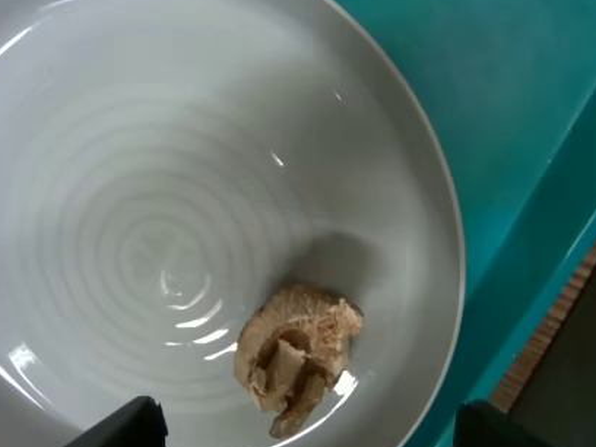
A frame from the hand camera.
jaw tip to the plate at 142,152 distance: 10 cm.
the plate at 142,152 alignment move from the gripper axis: Left: 5 cm, up: 4 cm.
